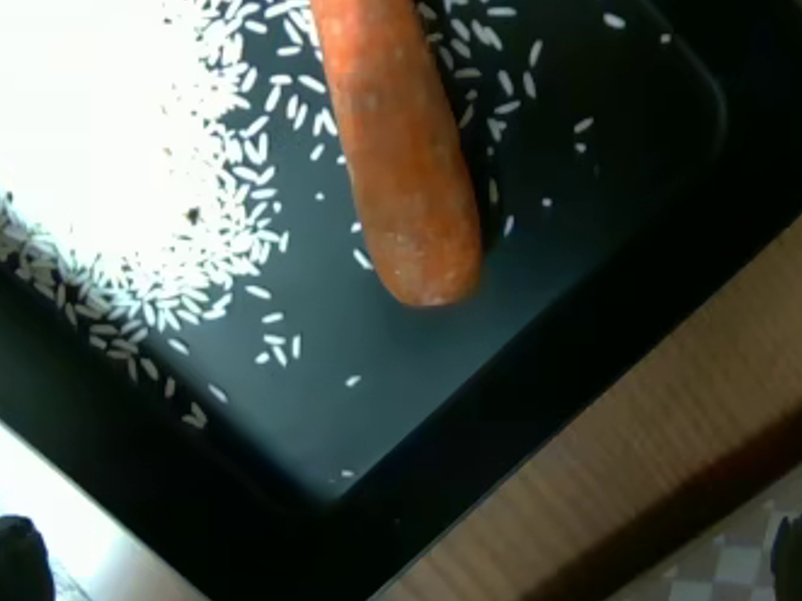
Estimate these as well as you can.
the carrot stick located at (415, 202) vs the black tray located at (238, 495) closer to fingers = the carrot stick
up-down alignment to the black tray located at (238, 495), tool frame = 0.077 m down
